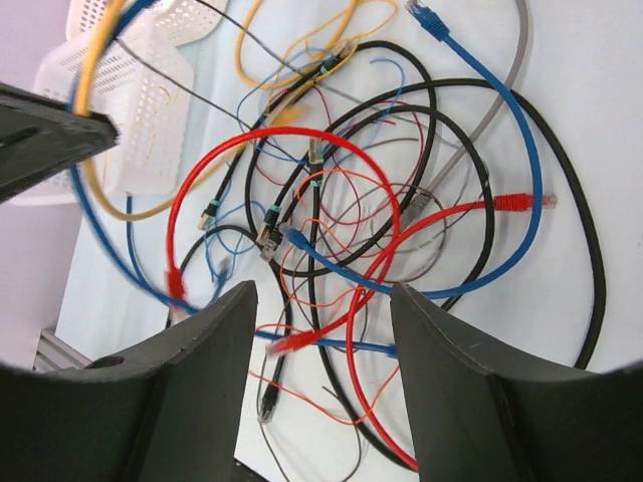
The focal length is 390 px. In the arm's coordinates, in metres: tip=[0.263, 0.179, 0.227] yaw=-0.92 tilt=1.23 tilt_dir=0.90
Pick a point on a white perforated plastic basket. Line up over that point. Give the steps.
White perforated plastic basket: at (146, 107)
Spot straight below the gripper: (475, 317)
Error right in the image ≈ -0.341 m
Error up in the image ≈ 0.266 m
Image right, in the arm's axes = (cos(yaw), sin(yaw)) = (cos(-0.92), sin(-0.92)) = (0.606, -0.796)
Image up, in the arm's axes = (-sin(yaw), cos(yaw)) = (0.796, 0.606)
Move = error right × image right + error up × image up = -0.341 × (0.606, -0.796) + 0.266 × (0.796, 0.606) = (0.005, 0.433) m
Target = tip + move = (0.263, 0.179) + (0.005, 0.433) = (0.268, 0.612) m
Distance to move = √(0.005² + 0.433²) = 0.433 m
Lined up before moving (within 0.02 m)? 0.433 ≥ 0.02, so no
